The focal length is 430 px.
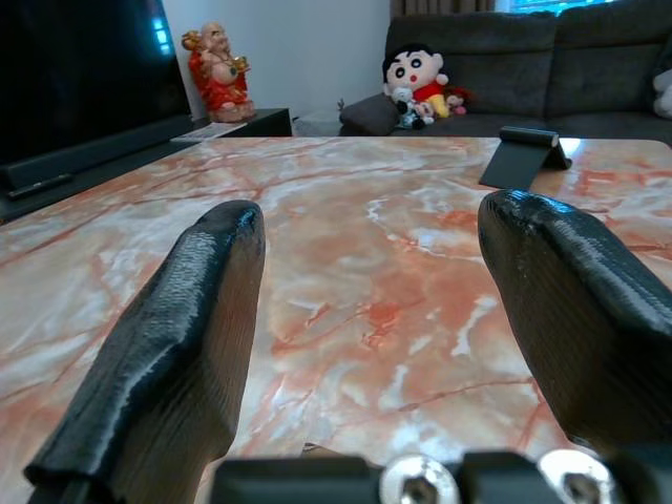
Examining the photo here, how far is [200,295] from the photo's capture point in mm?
61

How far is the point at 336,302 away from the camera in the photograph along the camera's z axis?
35.8cm

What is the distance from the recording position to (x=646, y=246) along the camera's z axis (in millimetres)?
382

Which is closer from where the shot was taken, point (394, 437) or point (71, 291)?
point (394, 437)

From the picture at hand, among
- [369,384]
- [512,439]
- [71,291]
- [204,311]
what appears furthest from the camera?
[71,291]

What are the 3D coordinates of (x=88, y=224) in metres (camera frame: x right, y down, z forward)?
(-0.338, -0.029, 0.601)

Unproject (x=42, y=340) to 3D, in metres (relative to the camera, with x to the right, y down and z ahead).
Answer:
(-0.244, 0.081, 0.364)

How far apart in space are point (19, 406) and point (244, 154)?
2.003 ft

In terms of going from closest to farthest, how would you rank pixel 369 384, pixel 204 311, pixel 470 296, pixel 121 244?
pixel 204 311 → pixel 369 384 → pixel 470 296 → pixel 121 244

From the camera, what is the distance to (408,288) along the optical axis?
1.196 ft

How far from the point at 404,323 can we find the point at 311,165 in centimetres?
44.2

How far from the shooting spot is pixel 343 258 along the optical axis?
42.2 cm

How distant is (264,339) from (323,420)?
0.092 metres

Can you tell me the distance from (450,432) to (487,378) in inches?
1.89

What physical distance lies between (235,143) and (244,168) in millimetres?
205

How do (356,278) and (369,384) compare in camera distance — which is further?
(356,278)

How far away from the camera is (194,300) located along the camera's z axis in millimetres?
61

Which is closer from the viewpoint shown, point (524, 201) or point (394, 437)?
point (524, 201)

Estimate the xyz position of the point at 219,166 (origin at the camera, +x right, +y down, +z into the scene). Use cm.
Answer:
(-20.1, -14.3, 77.8)

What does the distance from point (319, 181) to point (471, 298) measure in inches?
13.82

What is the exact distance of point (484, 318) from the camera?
0.318 m

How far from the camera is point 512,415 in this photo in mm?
242

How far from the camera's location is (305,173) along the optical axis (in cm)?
67.6
